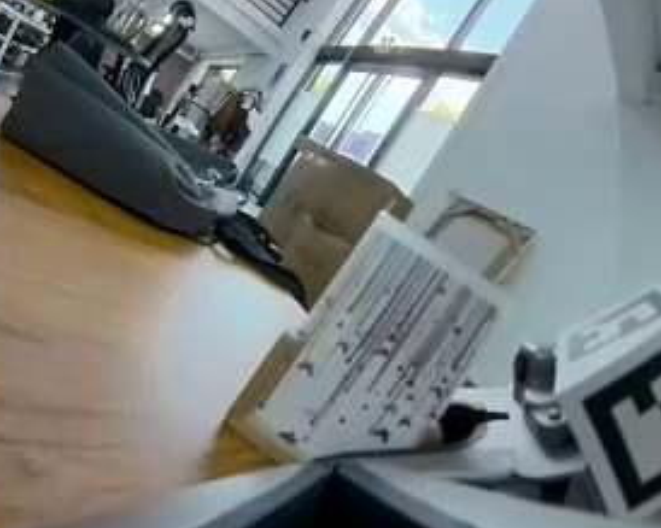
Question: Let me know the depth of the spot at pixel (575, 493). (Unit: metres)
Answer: roughly 0.117 metres

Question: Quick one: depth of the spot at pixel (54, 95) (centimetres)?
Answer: roughly 34.2 centimetres

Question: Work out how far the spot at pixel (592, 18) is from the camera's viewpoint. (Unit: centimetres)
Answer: roughly 222.5 centimetres

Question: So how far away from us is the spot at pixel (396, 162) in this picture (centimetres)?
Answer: roughly 351.9 centimetres

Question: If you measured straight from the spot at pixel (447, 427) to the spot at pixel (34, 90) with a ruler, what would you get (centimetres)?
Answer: roughly 53.0 centimetres

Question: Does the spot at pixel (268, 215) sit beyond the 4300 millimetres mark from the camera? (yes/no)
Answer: no

